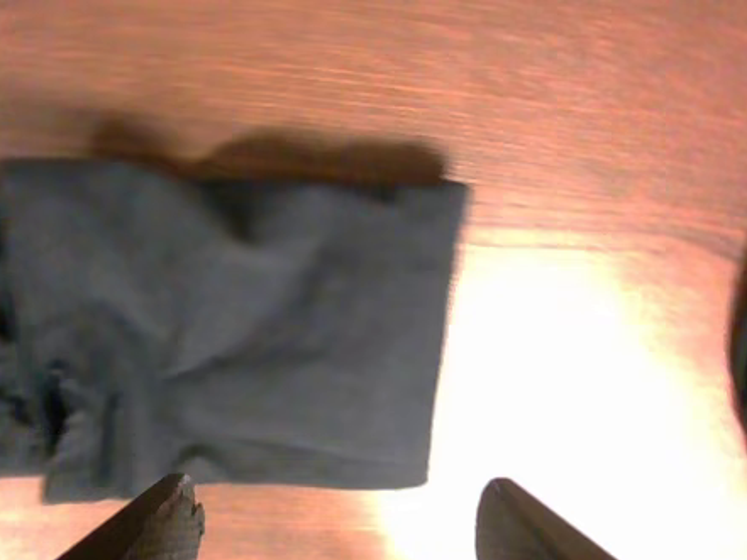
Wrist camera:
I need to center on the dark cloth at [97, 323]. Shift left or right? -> For the dark cloth at [97, 323], it's left.
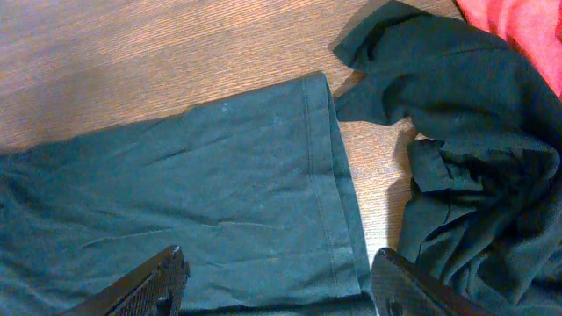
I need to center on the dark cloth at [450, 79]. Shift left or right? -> For the dark cloth at [450, 79], it's right.
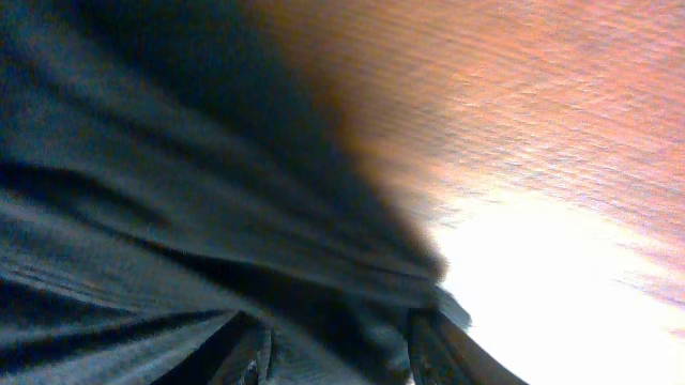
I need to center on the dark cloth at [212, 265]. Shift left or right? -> For the dark cloth at [212, 265], it's left.
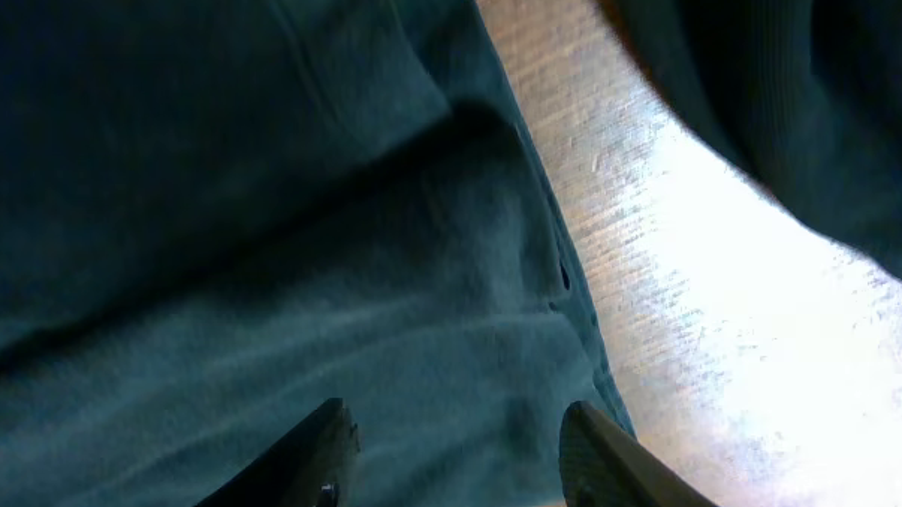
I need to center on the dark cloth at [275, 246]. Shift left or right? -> For the dark cloth at [275, 246], it's left.
